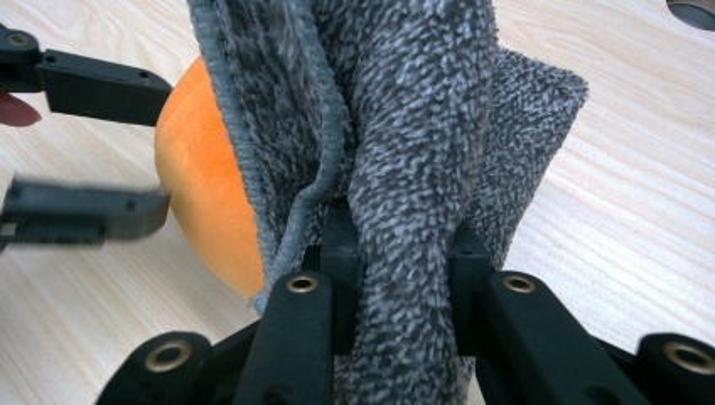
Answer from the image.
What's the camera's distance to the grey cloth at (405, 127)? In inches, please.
Roughly 2.9 inches from the viewpoint.

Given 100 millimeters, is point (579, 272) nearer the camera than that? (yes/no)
No

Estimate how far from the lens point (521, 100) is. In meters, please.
Its depth is about 0.099 meters.

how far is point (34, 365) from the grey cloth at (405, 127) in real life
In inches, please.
Around 8.9 inches.

